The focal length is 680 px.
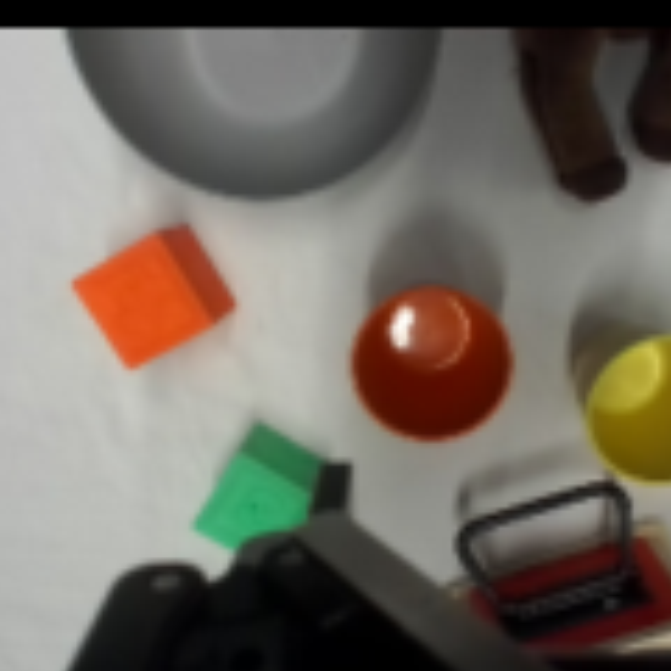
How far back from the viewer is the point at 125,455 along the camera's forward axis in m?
0.441

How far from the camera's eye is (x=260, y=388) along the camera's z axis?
422mm

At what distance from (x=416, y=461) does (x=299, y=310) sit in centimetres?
12.0

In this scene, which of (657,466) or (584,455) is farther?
(584,455)

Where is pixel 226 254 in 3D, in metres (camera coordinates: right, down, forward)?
(-0.062, -0.047, 0.407)

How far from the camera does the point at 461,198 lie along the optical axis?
38.7 cm

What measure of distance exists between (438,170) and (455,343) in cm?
10.0

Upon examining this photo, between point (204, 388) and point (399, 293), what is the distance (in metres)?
0.140

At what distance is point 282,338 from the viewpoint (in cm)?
41.4

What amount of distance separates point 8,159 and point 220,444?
7.98 inches

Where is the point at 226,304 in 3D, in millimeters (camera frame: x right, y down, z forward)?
(-61, -17, 397)

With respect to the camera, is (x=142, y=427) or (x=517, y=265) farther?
(x=142, y=427)

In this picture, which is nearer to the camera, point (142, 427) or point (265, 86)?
point (265, 86)

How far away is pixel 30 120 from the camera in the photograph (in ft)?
1.325

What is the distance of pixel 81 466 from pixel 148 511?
51 mm

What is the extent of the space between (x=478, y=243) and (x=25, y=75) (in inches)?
10.45

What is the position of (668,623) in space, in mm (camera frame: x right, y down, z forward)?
(184, 159, 347)

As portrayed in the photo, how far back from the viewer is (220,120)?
387 millimetres

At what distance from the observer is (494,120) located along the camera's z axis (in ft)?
1.234

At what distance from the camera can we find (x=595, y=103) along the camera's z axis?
32.4 cm

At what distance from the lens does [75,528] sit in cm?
45.6
